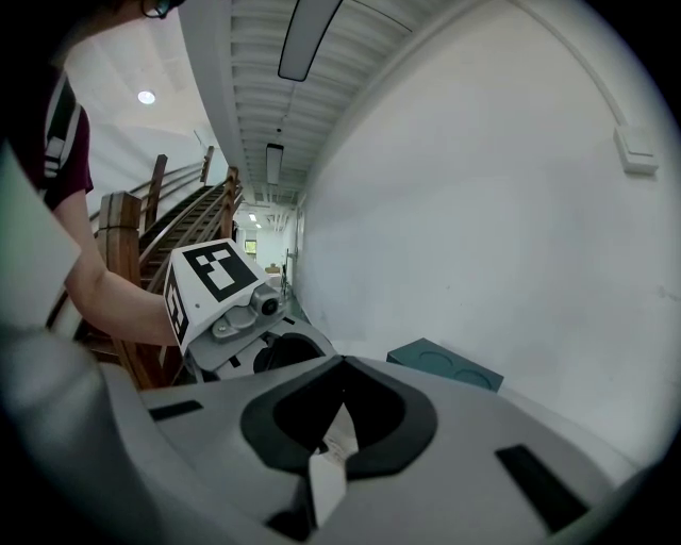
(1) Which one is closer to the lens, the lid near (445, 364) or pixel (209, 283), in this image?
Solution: pixel (209, 283)
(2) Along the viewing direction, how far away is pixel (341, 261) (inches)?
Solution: 47.0 in
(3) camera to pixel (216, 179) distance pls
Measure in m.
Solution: 3.088 m
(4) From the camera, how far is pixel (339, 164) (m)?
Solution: 1.256 m
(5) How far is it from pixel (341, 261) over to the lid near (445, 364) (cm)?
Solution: 97.3 cm
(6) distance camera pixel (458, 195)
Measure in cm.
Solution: 40.5 cm
